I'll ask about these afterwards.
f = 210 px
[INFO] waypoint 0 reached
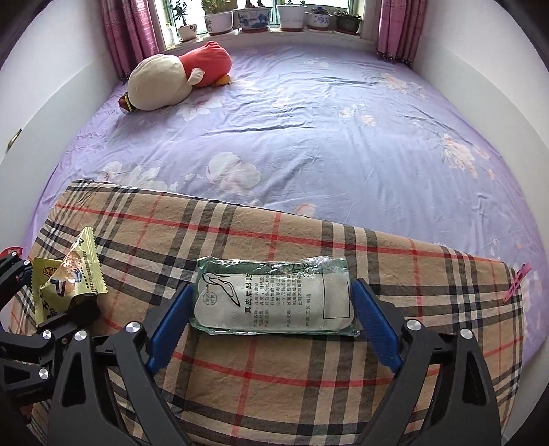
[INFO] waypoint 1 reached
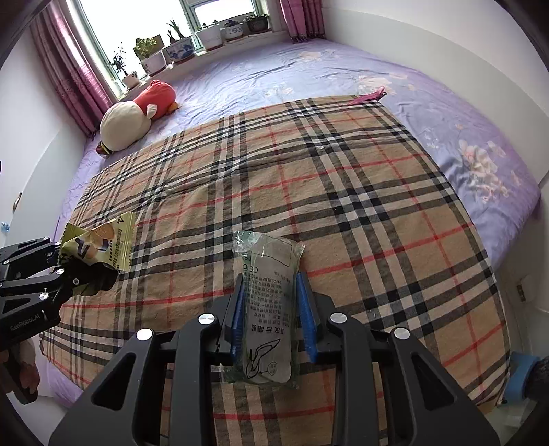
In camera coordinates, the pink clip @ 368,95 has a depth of 10 in.
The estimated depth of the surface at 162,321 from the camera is 5 in.
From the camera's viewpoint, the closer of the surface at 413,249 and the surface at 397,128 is the surface at 413,249.
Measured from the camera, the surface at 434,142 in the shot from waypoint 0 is 23 in away.
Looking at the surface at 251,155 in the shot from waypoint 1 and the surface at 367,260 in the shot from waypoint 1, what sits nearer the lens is the surface at 367,260 in the shot from waypoint 1.
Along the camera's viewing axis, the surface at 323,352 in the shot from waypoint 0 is 4 in out.
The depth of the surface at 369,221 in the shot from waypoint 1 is 6 in.
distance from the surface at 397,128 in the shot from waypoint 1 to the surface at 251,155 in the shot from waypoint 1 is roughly 7 in
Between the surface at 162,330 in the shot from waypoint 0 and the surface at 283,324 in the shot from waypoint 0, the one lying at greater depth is the surface at 283,324 in the shot from waypoint 0.
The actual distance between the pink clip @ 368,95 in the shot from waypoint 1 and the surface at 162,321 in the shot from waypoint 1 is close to 15 in.
